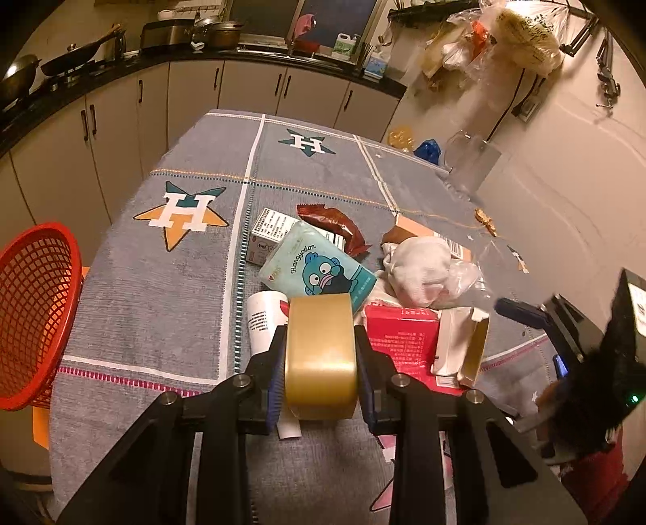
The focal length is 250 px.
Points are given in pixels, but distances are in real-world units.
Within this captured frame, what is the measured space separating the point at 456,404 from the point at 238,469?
6.9 centimetres

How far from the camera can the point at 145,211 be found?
0.207 meters

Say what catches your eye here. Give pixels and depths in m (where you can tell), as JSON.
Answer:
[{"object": "red mesh basket", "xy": [36, 307]}, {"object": "gold plastic cup", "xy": [321, 355], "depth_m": 0.102}, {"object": "white paper cup", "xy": [265, 319], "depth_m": 0.153}, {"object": "crumpled white wad", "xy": [420, 271], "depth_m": 0.185}, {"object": "red box", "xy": [404, 335], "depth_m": 0.160}, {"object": "teal tissue pack", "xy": [319, 275], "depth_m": 0.175}]

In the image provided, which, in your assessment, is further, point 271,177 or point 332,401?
point 271,177

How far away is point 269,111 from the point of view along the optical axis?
125.1cm

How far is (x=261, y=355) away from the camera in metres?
0.096

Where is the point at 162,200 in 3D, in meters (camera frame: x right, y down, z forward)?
(-0.172, -0.074, 0.223)

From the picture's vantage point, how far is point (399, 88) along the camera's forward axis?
4.003 ft

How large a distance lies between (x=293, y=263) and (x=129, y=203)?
0.670ft

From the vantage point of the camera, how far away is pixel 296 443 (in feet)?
0.435

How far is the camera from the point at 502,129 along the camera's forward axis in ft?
1.841

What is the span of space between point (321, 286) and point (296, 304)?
53 mm

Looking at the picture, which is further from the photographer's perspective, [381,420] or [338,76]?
[338,76]

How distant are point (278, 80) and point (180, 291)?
143.5cm

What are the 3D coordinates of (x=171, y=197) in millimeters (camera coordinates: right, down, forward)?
(-166, -79, 231)

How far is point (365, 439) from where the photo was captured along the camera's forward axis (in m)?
0.145

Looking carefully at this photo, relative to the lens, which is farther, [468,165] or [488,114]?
[488,114]

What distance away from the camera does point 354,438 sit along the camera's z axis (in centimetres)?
14.4
